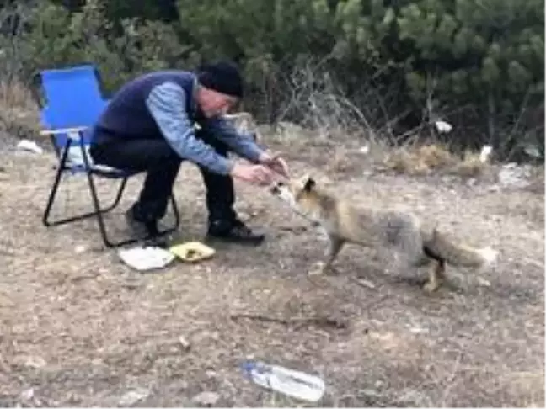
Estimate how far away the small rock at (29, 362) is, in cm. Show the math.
Endpoints: (15, 359), (46, 364)
Physical size ~ 11.4 cm
Size in the image = sqrt((46 - 15)**2 + (364 - 359)**2) = 31 px
Focal length ~ 1250 px
Distance from the camera = focal length * physical size / size in the image = 1250 * 11.4 / 31 = 459.7 cm
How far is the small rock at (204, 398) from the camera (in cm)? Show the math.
Endpoints: (195, 395), (217, 402)
Physical size ~ 7.9 cm
Size in the image = sqrt((217 - 195)**2 + (402 - 395)**2) = 23 px
Distance from the camera = focal length * physical size / size in the image = 1250 * 7.9 / 23 = 429.3 cm
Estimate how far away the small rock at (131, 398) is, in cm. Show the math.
Endpoints: (117, 403), (148, 390)
Physical size ~ 11.6 cm
Size in the image = sqrt((148 - 117)**2 + (403 - 390)**2) = 34 px
Distance from the camera = focal length * physical size / size in the image = 1250 * 11.6 / 34 = 426.5 cm
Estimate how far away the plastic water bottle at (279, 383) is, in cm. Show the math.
Endpoints: (242, 366), (325, 391)
Physical size ~ 31.2 cm
Size in the image = sqrt((325 - 242)**2 + (391 - 366)**2) = 87 px
Distance from the camera = focal length * physical size / size in the image = 1250 * 31.2 / 87 = 448.3 cm
